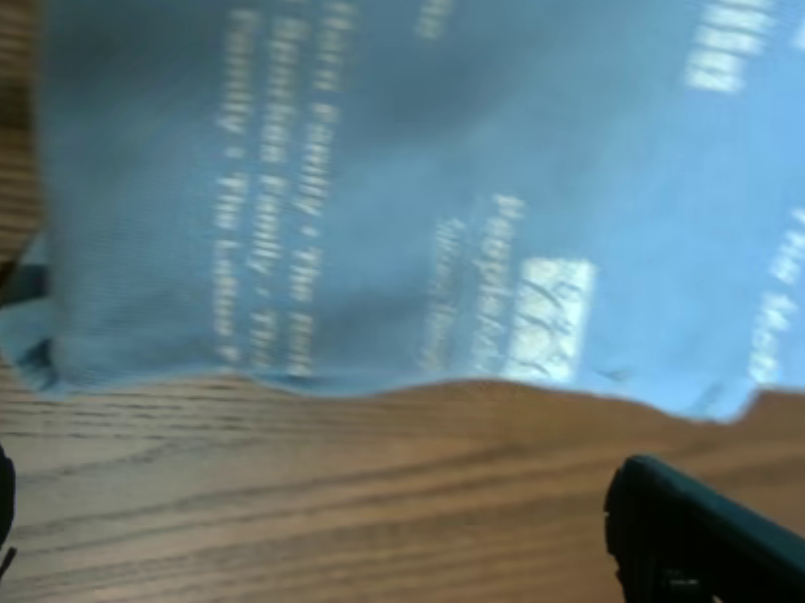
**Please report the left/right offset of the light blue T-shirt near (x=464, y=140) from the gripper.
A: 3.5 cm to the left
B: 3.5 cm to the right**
B

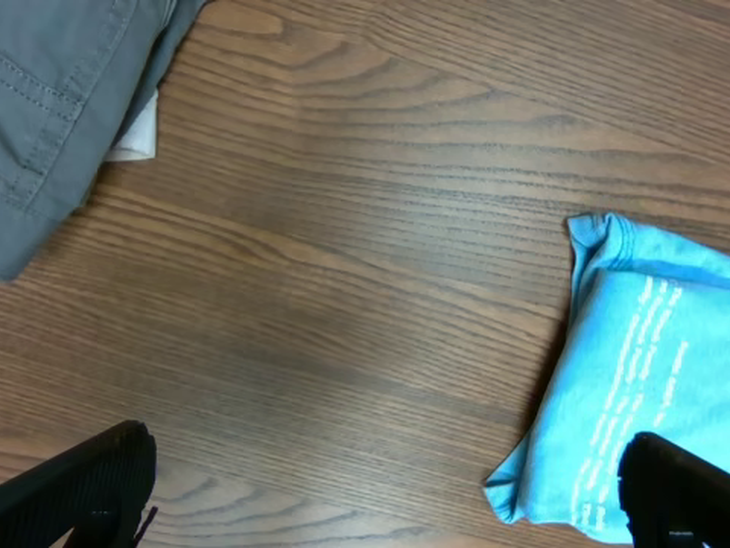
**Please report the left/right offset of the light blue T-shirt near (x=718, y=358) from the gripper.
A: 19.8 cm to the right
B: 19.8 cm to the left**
A

